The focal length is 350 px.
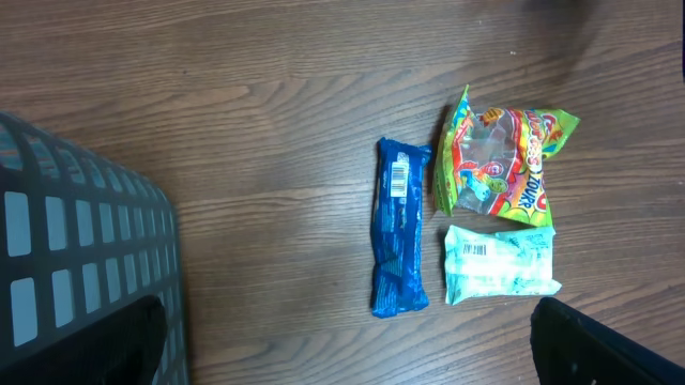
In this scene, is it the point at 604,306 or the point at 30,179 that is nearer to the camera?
the point at 30,179

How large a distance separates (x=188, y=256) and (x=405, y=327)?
248mm

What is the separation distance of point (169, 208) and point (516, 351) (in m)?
0.41

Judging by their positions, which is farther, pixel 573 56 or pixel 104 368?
pixel 573 56

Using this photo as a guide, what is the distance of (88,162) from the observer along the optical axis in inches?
8.59

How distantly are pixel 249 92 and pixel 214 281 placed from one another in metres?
0.21

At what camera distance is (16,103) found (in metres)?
0.37

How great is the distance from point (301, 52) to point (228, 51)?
82 millimetres

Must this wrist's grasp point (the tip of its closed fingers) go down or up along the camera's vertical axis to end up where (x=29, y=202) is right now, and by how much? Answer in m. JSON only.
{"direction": "up", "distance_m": 0.030}

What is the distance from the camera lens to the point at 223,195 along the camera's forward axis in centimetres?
38.0

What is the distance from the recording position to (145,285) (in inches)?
10.26

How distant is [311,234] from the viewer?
0.38 metres

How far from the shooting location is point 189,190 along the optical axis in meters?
0.38

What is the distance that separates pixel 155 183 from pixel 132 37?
0.545 ft

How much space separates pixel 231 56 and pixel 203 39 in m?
0.04

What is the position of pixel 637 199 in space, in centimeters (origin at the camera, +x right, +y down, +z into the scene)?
(34.7, 0.7, 40.7)

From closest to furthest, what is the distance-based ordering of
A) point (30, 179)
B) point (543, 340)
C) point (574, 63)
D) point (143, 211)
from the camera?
1. point (543, 340)
2. point (30, 179)
3. point (143, 211)
4. point (574, 63)

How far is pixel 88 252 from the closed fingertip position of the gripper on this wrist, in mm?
172

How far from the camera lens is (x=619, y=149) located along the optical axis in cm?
40.9

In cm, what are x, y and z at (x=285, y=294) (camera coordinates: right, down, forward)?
(-6.4, 11.0, 37.7)

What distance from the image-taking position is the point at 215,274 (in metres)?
0.37

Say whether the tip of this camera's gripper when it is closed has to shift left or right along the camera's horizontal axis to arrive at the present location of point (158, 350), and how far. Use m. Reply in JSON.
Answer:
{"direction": "left", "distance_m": 0.046}

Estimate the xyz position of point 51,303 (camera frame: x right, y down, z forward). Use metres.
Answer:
(-0.136, 0.051, 0.160)

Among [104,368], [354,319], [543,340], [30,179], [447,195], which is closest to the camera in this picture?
[104,368]

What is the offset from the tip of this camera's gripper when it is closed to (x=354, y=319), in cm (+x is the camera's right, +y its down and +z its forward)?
(1.3, 10.4, 28.5)

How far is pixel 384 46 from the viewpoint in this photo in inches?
15.74
